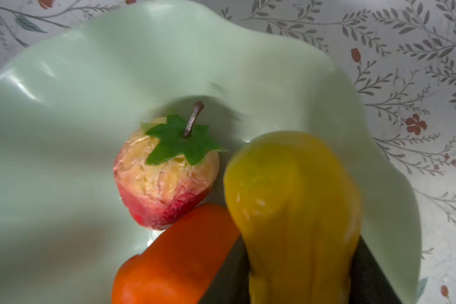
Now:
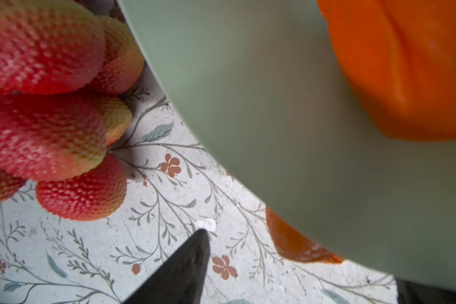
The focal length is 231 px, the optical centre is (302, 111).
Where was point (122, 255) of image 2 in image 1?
out of view
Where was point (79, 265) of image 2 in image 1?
out of view
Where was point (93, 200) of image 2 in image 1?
out of view
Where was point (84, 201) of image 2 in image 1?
out of view
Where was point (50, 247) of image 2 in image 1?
out of view
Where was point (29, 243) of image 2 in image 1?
out of view
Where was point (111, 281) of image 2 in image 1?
out of view
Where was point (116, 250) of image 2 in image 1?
out of view
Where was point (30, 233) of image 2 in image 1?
out of view
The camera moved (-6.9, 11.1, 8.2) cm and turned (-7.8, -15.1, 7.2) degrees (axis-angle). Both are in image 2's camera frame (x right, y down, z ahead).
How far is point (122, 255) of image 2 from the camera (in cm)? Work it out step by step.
Same point in image 1: out of view, so can't triangulate
Depth ≈ 17.8 cm
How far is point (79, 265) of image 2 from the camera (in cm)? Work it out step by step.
Same point in image 1: out of view, so can't triangulate
Depth ≈ 19.2 cm
